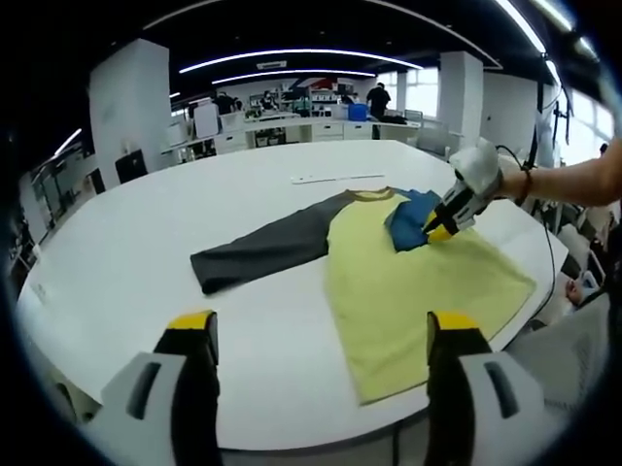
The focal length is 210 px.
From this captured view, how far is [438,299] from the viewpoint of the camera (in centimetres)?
24.1

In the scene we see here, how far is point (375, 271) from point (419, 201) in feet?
0.921

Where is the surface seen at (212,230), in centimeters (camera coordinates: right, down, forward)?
(-23.1, 0.4, 39.6)

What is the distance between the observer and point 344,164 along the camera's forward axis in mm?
725

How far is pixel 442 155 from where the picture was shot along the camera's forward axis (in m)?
2.301

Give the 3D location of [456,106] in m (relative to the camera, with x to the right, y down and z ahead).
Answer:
(2.812, -2.534, 2.971)

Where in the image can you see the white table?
(126, 262)

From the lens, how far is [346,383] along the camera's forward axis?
0.545 ft

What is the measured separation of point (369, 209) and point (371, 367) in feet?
1.078

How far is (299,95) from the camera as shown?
524.7cm

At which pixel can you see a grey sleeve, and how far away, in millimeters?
[262, 248], 332 millimeters

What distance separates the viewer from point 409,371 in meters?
0.166

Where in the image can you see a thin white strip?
(336, 178)

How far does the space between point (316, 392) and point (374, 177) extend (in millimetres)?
592

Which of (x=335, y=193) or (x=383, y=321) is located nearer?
(x=383, y=321)

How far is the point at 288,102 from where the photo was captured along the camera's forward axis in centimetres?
518.6

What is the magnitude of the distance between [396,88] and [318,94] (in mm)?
2573

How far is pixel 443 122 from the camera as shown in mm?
2338

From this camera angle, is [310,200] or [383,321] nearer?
[383,321]

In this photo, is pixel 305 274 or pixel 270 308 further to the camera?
pixel 305 274
